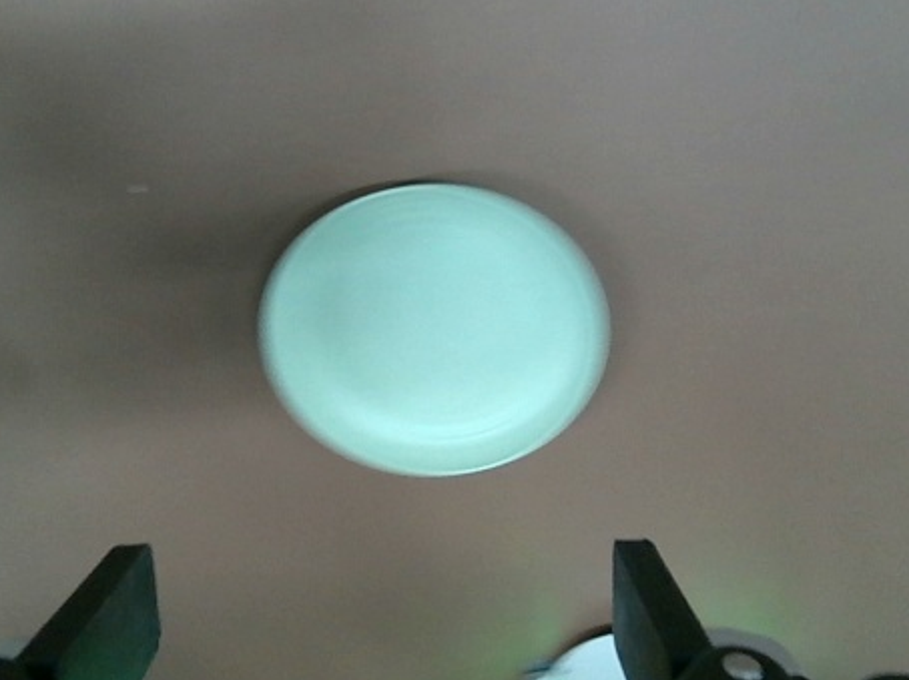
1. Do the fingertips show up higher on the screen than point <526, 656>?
Yes
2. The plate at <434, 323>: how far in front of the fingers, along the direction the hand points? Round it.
37 cm
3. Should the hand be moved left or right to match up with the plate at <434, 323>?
Right
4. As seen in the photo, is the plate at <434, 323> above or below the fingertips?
Above
